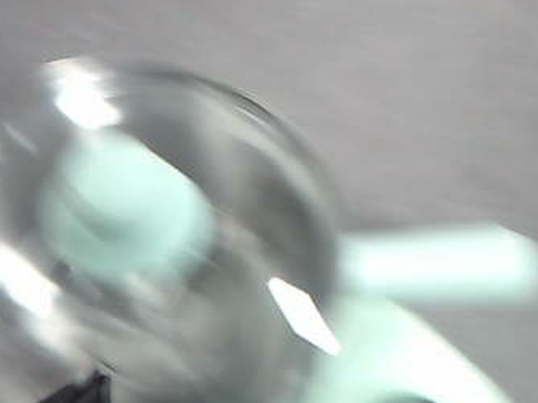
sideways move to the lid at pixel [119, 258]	Left 7.4 cm.
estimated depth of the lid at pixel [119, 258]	23.4 cm.
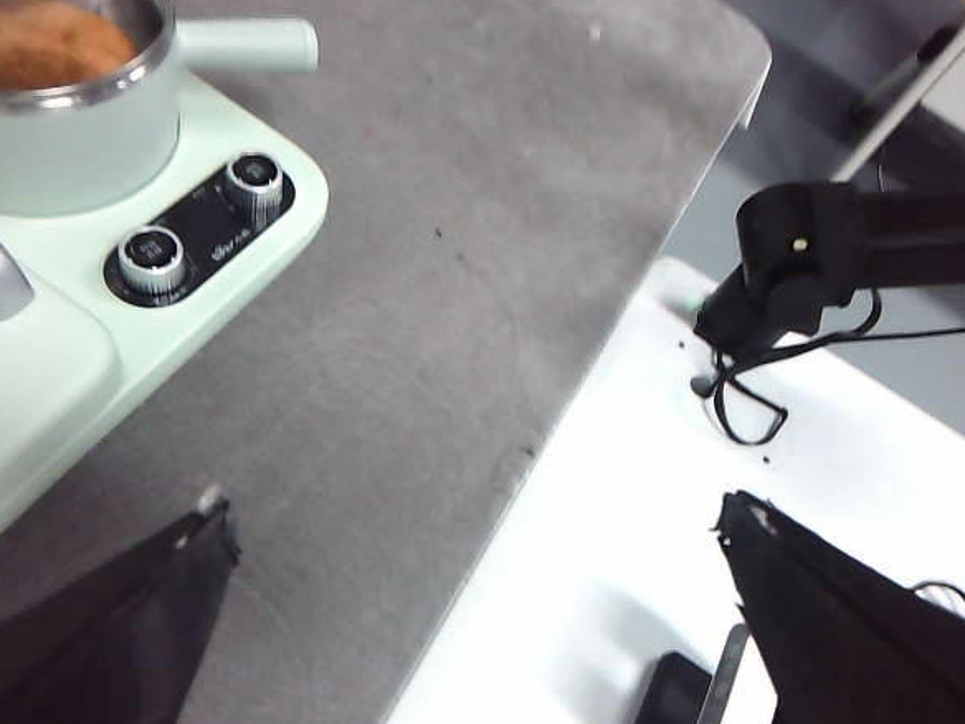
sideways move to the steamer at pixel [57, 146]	Left 21.5 cm.
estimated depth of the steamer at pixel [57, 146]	38.2 cm.
